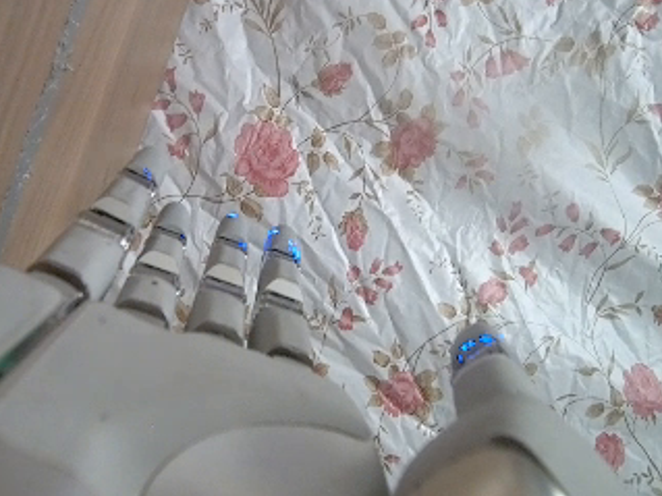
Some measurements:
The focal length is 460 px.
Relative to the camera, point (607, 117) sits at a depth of 24.4 inches.
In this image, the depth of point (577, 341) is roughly 24.9 inches.
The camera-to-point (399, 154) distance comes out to 22.5 inches.
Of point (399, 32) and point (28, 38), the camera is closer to point (28, 38).
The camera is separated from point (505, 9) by 22.8 inches.
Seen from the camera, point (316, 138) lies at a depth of 21.6 inches.
